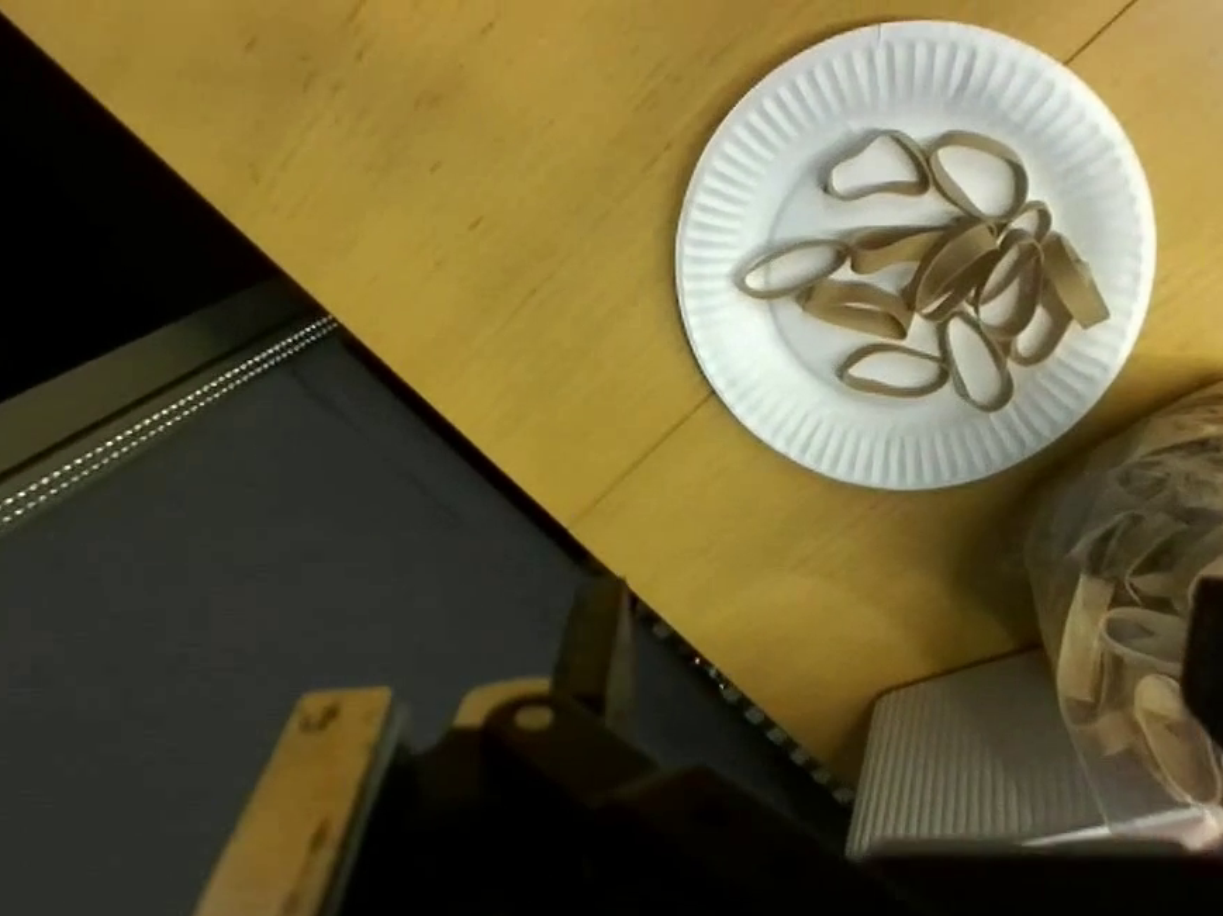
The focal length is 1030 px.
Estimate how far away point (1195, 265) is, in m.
0.482
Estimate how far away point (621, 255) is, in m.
0.544
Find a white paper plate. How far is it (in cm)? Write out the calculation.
Pixel: (926, 79)
Edges: (724, 403), (1104, 105)
Span in pixels = √((1104 − 724)² + (403 − 105)²) = 483 px
Actual span ≈ 23.1 cm
Depth = focal length × actual span ÷ span in pixels = 1030 × 23.1 ÷ 483 = 49.3 cm
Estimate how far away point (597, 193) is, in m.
0.533
